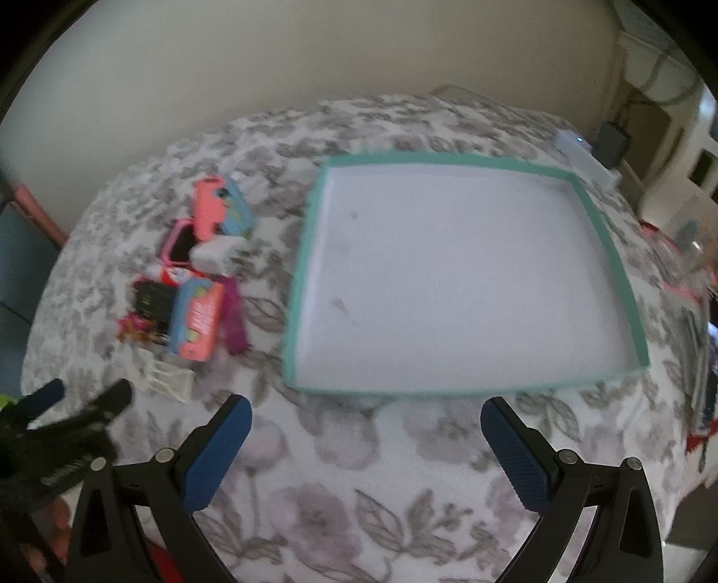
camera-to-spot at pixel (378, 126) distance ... 29.7 centimeters
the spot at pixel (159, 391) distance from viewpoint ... 21.5 centimeters
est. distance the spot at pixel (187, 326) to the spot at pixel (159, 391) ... 9.1 centimeters
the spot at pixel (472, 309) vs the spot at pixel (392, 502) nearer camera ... the spot at pixel (392, 502)
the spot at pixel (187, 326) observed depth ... 19.7 centimeters
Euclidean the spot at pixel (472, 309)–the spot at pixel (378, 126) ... 26.8 centimeters
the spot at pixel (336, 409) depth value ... 18.9 centimeters
